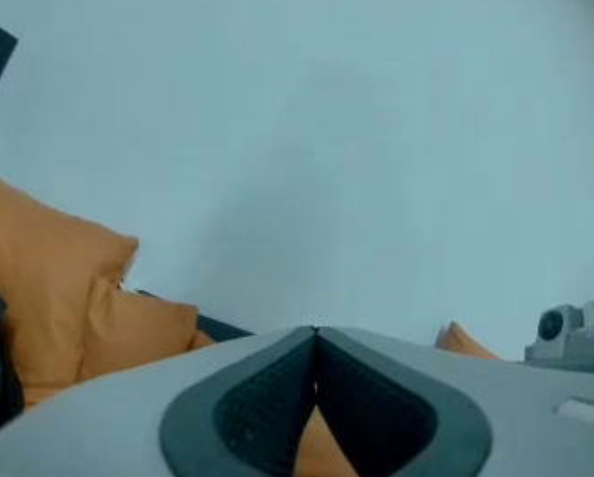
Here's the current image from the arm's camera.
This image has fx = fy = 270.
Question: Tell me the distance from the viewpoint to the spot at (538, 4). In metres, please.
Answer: 0.603 m

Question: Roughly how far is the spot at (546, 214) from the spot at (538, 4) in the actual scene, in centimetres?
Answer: 85.9 cm

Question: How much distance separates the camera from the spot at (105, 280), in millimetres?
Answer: 447 mm

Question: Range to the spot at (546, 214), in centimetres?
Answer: 74.3 cm

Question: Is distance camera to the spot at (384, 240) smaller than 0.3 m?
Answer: no

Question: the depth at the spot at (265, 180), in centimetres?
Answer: 58.0 cm

